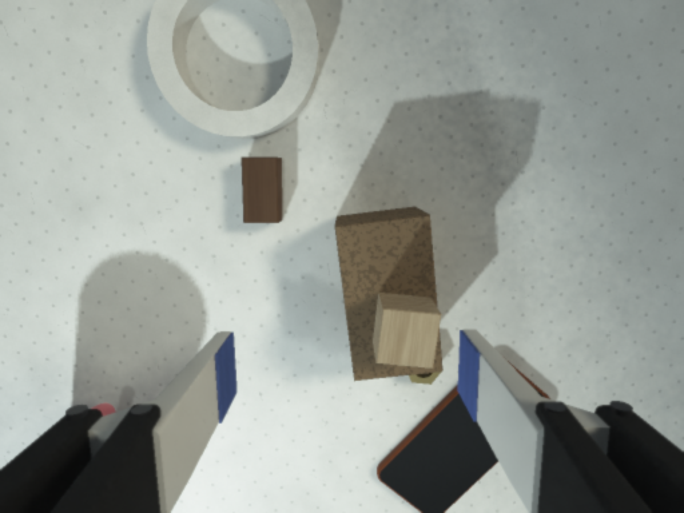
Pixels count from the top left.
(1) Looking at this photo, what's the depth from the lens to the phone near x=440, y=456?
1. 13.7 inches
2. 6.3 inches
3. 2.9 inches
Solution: 1
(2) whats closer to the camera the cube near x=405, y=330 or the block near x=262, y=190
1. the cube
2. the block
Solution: 1
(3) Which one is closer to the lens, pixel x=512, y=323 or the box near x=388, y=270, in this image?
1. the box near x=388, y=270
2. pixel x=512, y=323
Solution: 1
